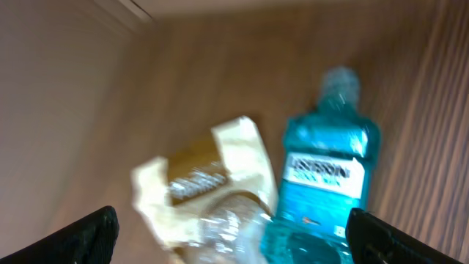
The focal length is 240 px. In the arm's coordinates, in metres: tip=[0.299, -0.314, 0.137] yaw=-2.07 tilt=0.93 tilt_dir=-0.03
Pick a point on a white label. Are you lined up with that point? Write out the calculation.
White label: pixel (333, 174)
Spot straight below the gripper: (316, 221)
Error right in the picture ≈ 0.025 m
Error up in the picture ≈ 0.034 m
Picture right, in the arm's axes = (cos(yaw), sin(yaw)) = (cos(-2.07), sin(-2.07)) = (-0.479, -0.878)
Picture up, in the arm's axes = (-sin(yaw), cos(yaw)) = (0.878, -0.479)
Move = error right * picture right + error up * picture up = 0.025 * (-0.479, -0.878) + 0.034 * (0.878, -0.479) = (0.018, -0.038) m
Goal = tip + move = (0.299, -0.314) + (0.018, -0.038) = (0.317, -0.352) m
Length of the move = sqrt(0.018^2 + (-0.038)^2) = 0.042 m
Lined up (within 0.02 m)? 0.042 >= 0.02, so no
